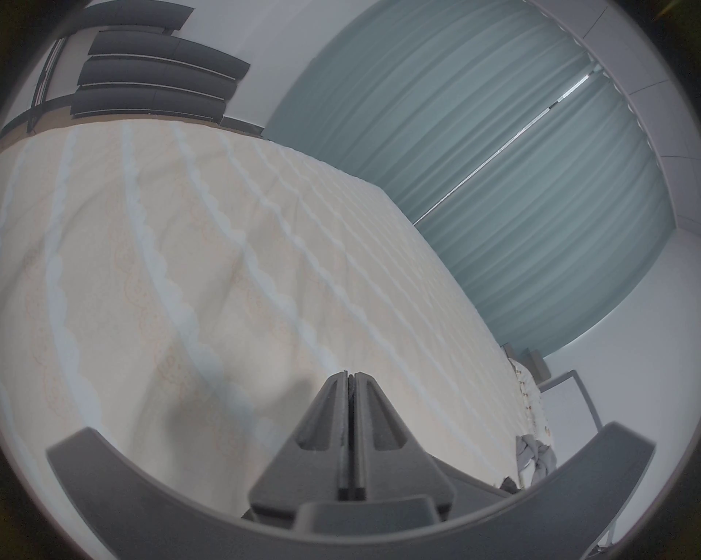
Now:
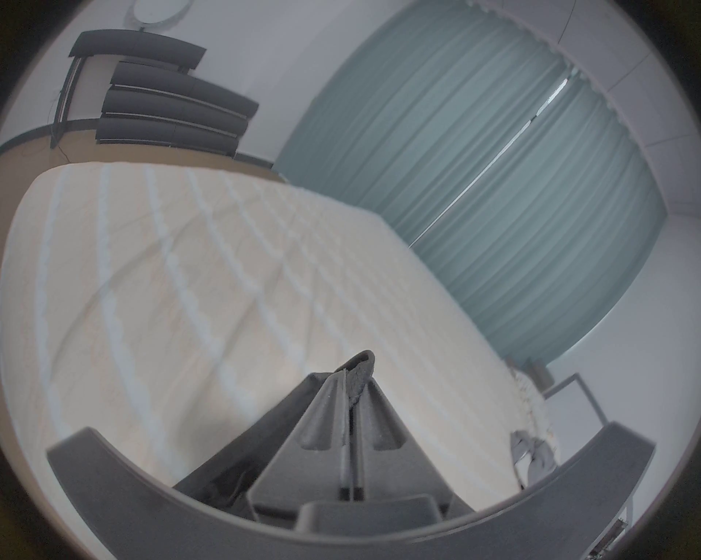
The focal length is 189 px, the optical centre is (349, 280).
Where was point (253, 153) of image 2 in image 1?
[242, 118]
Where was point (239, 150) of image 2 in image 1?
[226, 115]
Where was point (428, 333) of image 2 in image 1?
[444, 336]
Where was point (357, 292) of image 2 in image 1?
[365, 291]
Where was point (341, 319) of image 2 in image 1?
[344, 344]
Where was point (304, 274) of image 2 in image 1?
[284, 269]
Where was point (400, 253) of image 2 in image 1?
[406, 233]
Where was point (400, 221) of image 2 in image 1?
[403, 197]
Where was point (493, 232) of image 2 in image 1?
[503, 217]
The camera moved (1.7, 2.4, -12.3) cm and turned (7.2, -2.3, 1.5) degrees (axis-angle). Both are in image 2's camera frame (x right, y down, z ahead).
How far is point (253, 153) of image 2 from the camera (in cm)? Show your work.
Same point in image 1: (242, 118)
Lens distortion: too large to triangulate
Depth by eye ~ 153.4 cm
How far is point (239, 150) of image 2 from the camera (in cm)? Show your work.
Same point in image 1: (226, 115)
Lens distortion: too large to triangulate
Depth by eye ~ 140.1 cm
